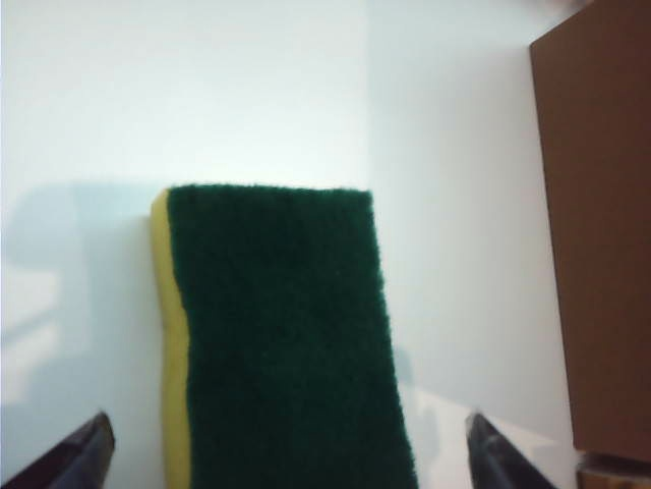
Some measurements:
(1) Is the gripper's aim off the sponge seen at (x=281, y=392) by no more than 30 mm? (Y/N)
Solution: Y
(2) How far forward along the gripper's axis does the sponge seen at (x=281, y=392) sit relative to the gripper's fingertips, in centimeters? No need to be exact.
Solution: 3 cm
